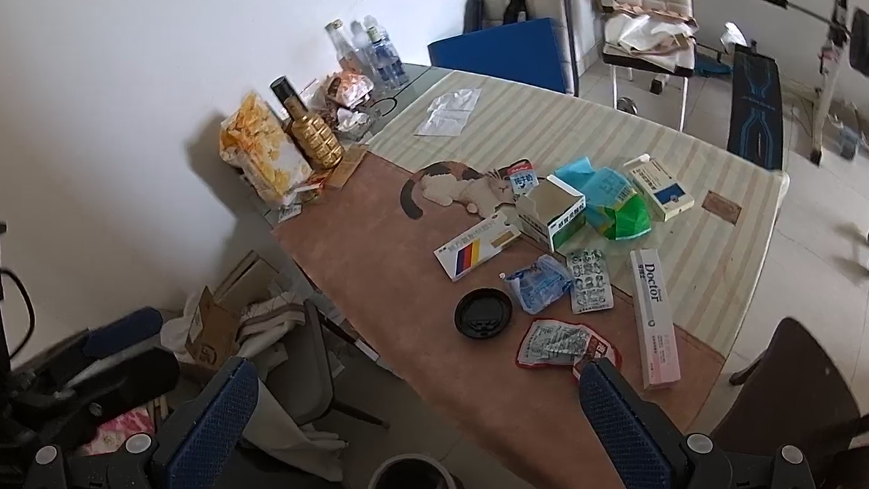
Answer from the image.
Pushed sideways the short way to the frame's border, which border does the green bag at (623, 215) hit, left or right? Answer: right
Which way should a virtual pan shift the view, right or left, so that the blister pack drifts toward the centre? Answer: right
If the blister pack is going to bump into the gold bottle at (311, 132) by moving sideways, it has to move which way in the picture, right or left? Answer: left
Which of the gold bottle at (311, 132) or the blue crumpled packet at (535, 286) could the wrist camera touch with a shorter straight move? Answer: the blue crumpled packet
Treated as a south-up map, would the gold bottle at (311, 132) lie to the north of the red snack wrapper? Answer: no
Would the gold bottle at (311, 132) need a longer hook than the red snack wrapper to pull it in to the camera? Answer: yes
